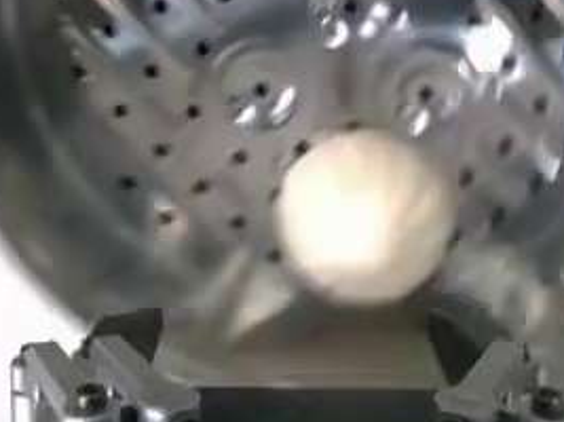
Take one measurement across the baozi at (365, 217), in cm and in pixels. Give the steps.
True size ≈ 7.6 cm
Edge pixels: (307, 153), (424, 282)
Size in the image = √((424 − 307)² + (282 − 153)²) = 174 px
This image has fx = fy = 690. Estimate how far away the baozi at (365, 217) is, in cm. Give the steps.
Depth = focal length × true size / size in the image = 690 × 7.6 / 174 = 30.1 cm
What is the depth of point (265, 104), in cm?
31.5
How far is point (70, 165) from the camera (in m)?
0.302
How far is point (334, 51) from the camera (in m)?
0.308
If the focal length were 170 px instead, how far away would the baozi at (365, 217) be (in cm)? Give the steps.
Depth = focal length × true size / size in the image = 170 × 7.6 / 174 = 7.4 cm
